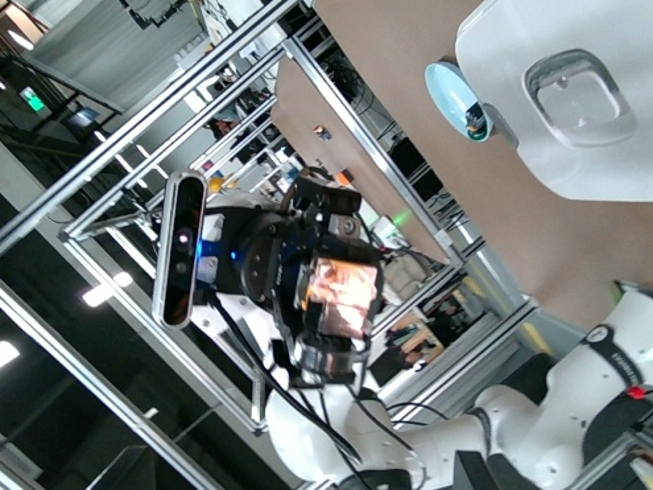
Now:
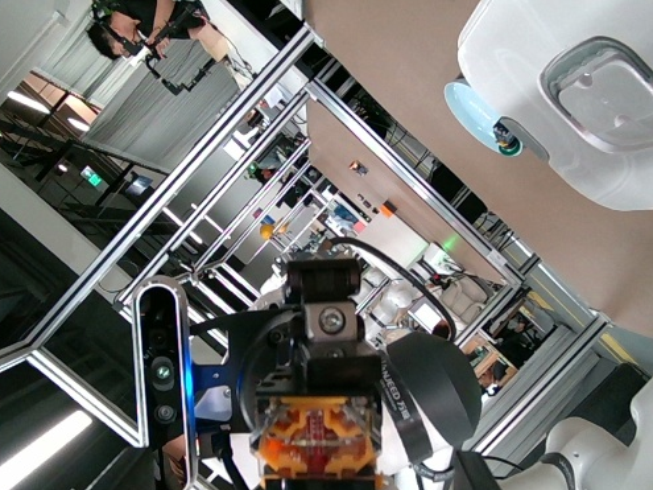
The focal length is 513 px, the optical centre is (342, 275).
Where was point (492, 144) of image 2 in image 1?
[462, 127]
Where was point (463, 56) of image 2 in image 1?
[461, 43]
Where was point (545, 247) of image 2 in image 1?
[492, 231]
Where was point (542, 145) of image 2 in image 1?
[515, 133]
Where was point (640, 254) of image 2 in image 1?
[574, 245]
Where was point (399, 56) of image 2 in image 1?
[387, 29]
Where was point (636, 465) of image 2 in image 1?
[541, 419]
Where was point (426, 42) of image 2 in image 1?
[416, 22]
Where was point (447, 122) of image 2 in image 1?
[422, 100]
